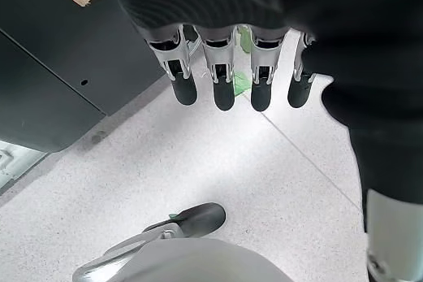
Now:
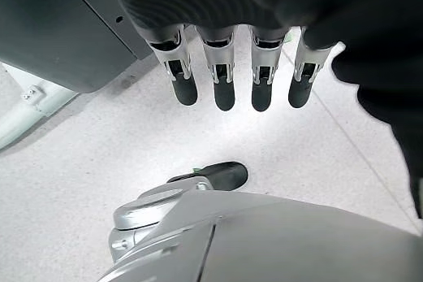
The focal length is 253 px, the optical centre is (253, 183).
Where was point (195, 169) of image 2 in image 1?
[171, 215]
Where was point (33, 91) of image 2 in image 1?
[0, 155]
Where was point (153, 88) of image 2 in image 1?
[124, 141]
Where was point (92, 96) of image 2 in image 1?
[62, 154]
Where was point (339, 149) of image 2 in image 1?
[311, 179]
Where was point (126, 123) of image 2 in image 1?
[97, 178]
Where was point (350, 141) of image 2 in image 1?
[320, 170]
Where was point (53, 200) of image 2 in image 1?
[21, 266]
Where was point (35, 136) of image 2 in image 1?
[2, 201]
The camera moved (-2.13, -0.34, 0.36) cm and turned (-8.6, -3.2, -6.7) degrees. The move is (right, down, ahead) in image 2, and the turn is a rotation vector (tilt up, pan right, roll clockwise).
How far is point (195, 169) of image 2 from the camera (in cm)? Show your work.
In image 1: (171, 215)
Lens distortion: small
Corrected for the turn = (171, 215) rotated by (8.6, 3.2, 6.7) degrees = (186, 168)
Disparity in x = 186 - 195 = -9 px, too small to triangulate
Depth ~ 60.0 cm
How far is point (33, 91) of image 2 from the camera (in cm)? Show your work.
In image 1: (0, 155)
Lens distortion: small
Corrected for the turn = (0, 155) rotated by (8.6, 3.2, 6.7) degrees = (25, 90)
Disparity in x = 25 - 33 = -8 px, too small to triangulate
Depth ~ 52.7 cm
